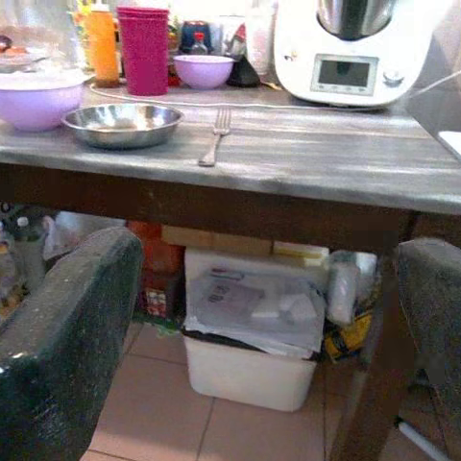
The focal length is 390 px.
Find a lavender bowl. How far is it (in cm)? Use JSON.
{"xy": [201, 71], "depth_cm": 85.5}
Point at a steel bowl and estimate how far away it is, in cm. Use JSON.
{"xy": [130, 133], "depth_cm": 45.7}
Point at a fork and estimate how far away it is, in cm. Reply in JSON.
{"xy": [224, 115], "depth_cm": 67.0}
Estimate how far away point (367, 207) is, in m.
0.423
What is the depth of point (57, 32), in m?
1.023
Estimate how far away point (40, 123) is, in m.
0.529
